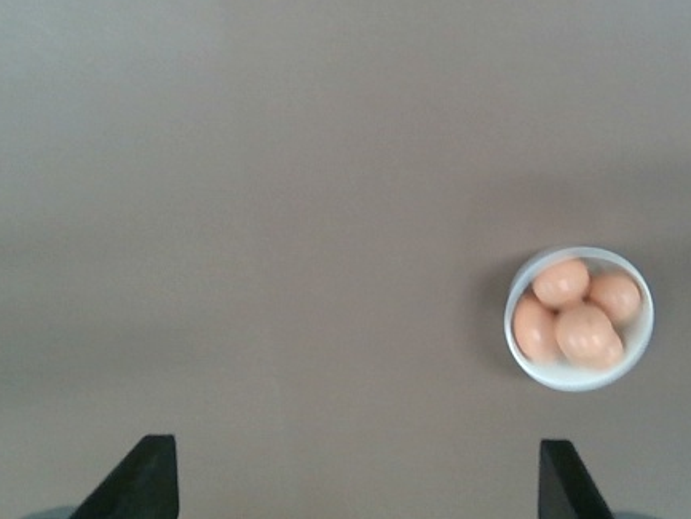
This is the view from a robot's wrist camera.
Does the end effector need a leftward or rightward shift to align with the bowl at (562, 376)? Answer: right
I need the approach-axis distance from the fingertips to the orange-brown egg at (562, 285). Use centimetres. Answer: 31.1
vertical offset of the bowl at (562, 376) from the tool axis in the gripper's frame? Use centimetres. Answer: down: 9.9
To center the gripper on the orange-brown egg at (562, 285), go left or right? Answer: right
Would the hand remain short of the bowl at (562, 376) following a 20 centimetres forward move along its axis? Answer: Yep
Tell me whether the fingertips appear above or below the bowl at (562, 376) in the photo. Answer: Below
